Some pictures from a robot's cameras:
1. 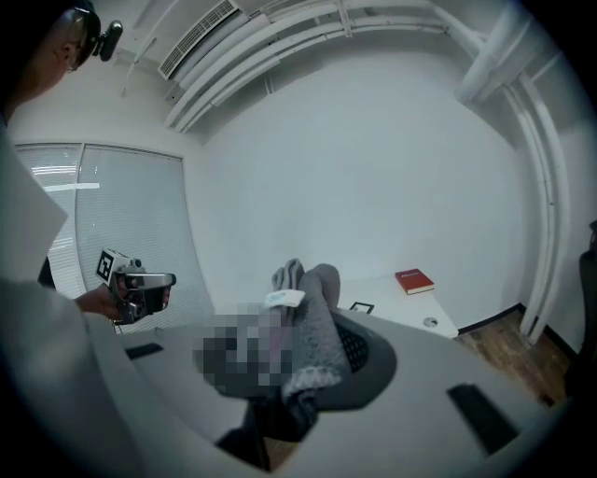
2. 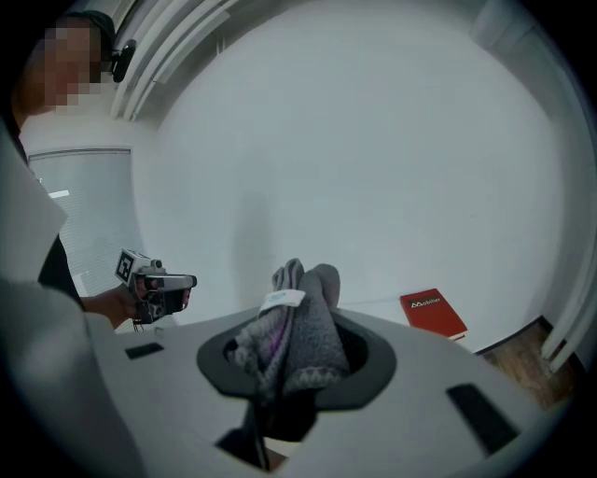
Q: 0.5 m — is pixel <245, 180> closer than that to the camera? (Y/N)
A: N
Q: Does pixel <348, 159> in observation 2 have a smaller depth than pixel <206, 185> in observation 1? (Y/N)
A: Y
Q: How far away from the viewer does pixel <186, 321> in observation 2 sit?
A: 0.96 m
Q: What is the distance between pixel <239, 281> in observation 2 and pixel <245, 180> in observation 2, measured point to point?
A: 0.57 m
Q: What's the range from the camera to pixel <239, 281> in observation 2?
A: 0.78 m
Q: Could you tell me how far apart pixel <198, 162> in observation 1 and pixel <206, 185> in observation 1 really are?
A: 0.31 m
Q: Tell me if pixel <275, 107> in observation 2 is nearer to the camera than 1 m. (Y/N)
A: Y
